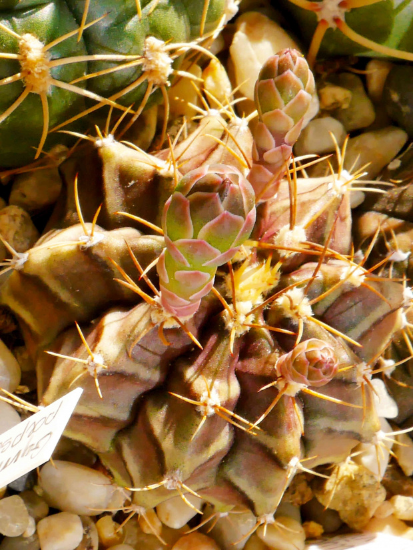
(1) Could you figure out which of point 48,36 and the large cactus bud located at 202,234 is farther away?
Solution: point 48,36
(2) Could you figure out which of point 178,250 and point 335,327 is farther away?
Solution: point 335,327
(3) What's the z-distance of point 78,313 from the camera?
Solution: 145 millimetres
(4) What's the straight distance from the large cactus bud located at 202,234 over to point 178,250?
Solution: 4 millimetres
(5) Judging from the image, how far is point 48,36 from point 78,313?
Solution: 48 millimetres
